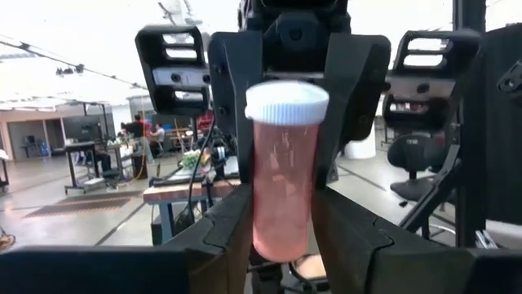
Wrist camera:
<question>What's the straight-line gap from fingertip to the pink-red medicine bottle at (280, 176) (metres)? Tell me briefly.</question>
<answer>Measured at the fingertips, my distance to the pink-red medicine bottle at (280, 176) is 0.020 m.</answer>
